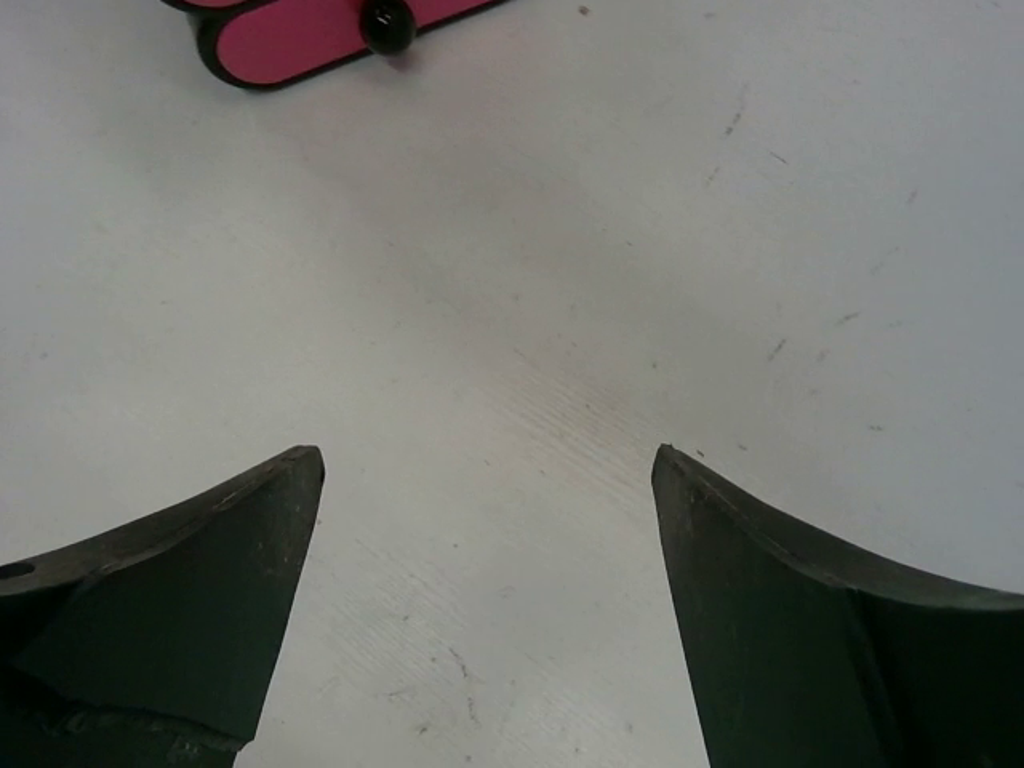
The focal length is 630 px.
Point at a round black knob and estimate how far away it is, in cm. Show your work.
Position in the image: (389, 40)
Opposite edges: (360, 28), (415, 28)
Size in pixels = 415 - 360 = 55 px
True size: about 2.9 cm
Depth = focal length * true size / size in pixels = 630 * 2.9 / 55 = 33.2 cm
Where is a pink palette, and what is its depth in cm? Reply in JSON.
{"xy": [258, 44], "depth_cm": 32.8}
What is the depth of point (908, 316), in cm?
33.2
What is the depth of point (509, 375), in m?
0.335
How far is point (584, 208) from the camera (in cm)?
34.8
